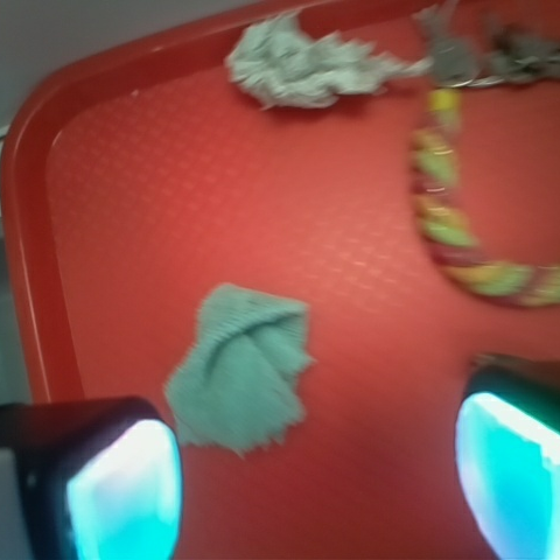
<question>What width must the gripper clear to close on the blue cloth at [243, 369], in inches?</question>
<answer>The blue cloth at [243, 369]: about 2.0 in.</answer>
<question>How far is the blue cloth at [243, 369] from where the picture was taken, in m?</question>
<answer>Maybe 0.153 m.</answer>
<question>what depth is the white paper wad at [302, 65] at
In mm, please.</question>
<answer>162 mm or so.</answer>
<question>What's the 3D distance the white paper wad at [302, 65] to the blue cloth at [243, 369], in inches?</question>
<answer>Roughly 5.1 in.</answer>
